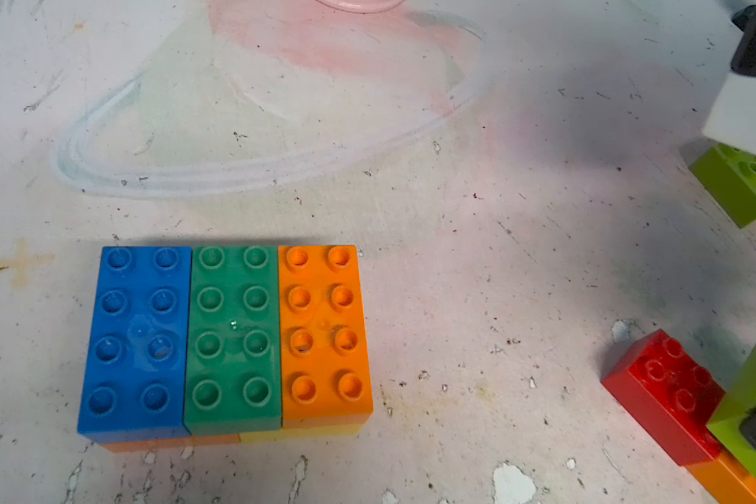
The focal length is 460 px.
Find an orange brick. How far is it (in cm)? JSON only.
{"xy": [322, 315], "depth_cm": 17.4}
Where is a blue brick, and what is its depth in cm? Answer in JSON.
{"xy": [143, 283], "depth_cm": 16.9}
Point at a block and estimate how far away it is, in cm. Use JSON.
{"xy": [656, 381], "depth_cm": 20.2}
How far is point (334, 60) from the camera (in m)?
0.28
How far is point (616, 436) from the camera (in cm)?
21.3
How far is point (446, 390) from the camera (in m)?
0.21
